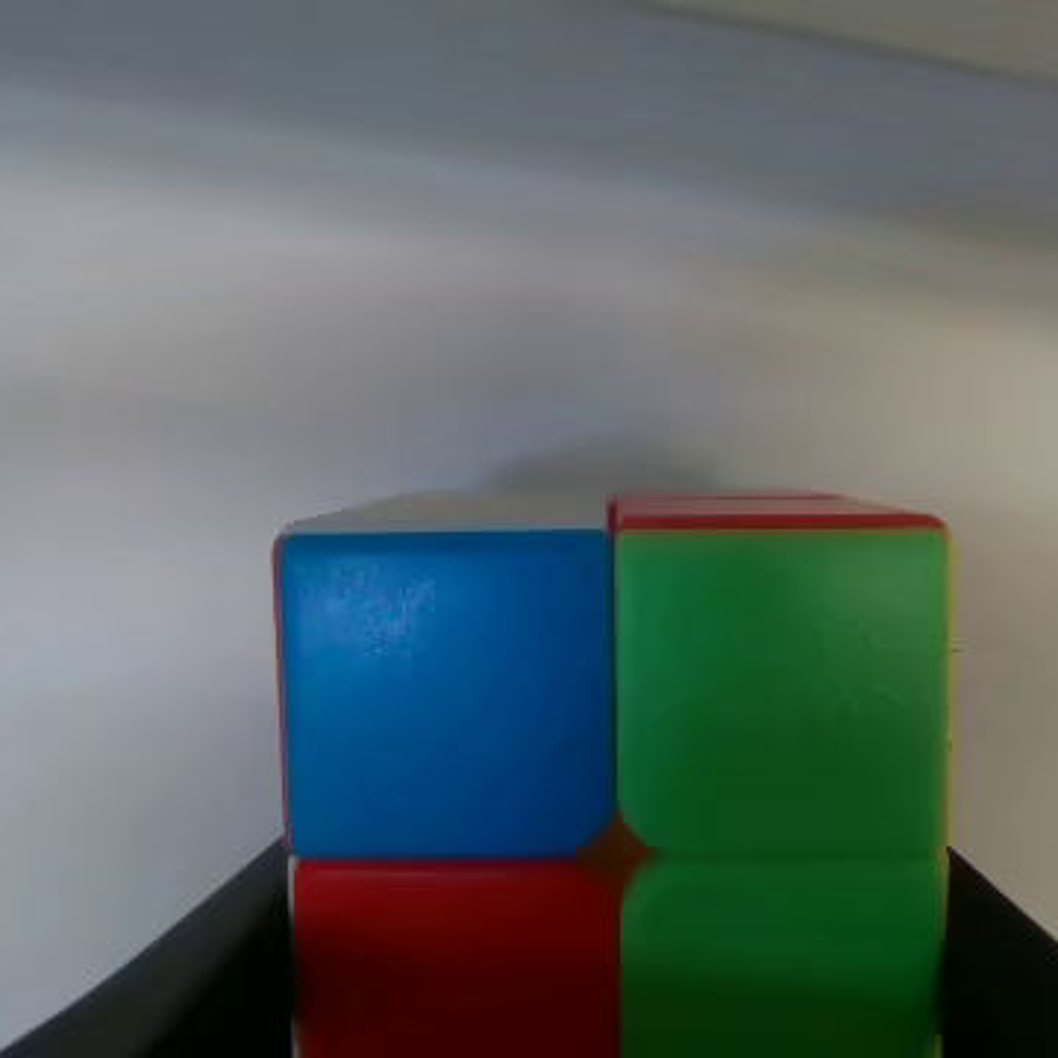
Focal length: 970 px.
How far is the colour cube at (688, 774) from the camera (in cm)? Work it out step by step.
True size: about 4.9 cm
Edge pixels: (286, 774), (944, 774)
Size in pixels = 944 - 286 = 658 px
Distance = focal length * true size / size in pixels = 970 * 4.9 / 658 = 7.2 cm
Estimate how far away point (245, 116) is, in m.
0.170
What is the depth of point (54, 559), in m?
0.139
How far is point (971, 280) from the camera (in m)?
0.186
